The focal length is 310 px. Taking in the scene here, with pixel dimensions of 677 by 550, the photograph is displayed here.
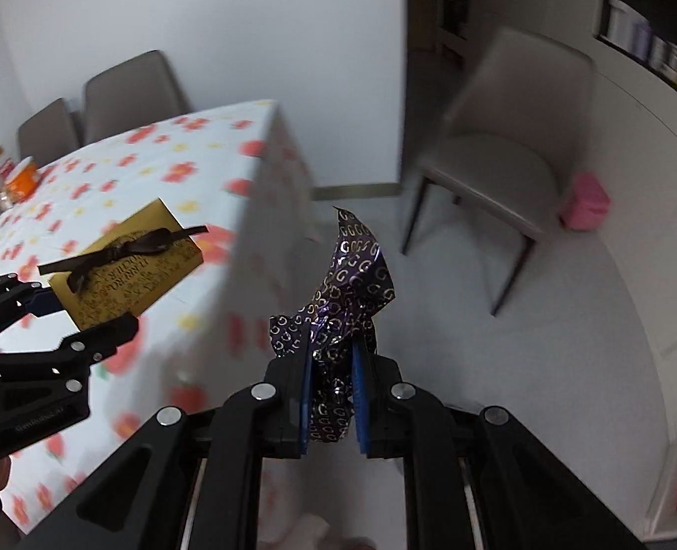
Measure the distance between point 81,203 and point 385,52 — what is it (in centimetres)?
102.3

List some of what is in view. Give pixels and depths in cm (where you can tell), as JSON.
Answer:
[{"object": "crumpled purple foil wrapper", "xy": [346, 305], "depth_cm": 10.9}, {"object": "orange tub", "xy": [8, 181]}]

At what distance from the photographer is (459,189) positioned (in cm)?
80.0

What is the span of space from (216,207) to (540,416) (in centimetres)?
108.2

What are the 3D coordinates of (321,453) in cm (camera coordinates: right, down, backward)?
(-4.8, 53.5, -80.1)

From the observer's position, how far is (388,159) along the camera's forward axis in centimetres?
125.7

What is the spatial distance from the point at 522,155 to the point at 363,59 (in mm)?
653

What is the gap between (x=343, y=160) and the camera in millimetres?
1251

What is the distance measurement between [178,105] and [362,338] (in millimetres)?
1152

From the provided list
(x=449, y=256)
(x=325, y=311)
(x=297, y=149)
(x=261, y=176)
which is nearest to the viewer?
(x=325, y=311)

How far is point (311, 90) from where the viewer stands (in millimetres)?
977

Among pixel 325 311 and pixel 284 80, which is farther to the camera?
pixel 284 80

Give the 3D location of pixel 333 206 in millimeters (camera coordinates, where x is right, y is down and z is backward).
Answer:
(-22, -316, -1385)

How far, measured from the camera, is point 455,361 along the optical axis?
930 millimetres

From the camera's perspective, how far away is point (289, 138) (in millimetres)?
589

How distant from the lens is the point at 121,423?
0.634ft

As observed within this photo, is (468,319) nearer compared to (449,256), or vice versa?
(468,319)

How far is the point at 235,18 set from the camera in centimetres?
70.9
